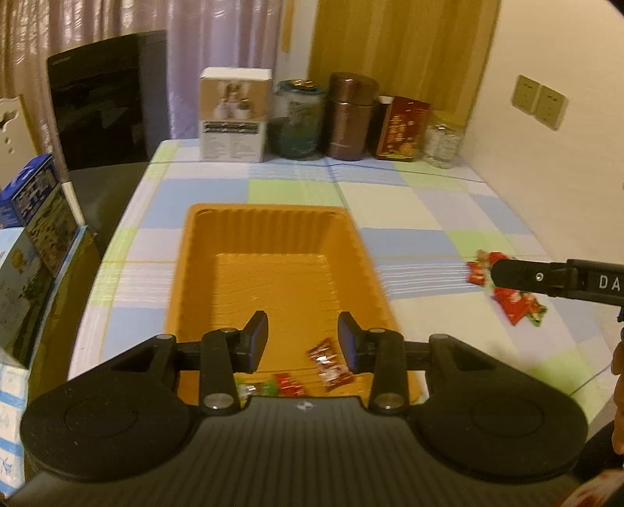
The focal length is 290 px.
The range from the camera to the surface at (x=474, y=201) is 23.8 inches.
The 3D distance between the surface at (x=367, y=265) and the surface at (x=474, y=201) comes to 17.9 inches.
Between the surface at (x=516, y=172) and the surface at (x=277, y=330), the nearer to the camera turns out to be the surface at (x=277, y=330).
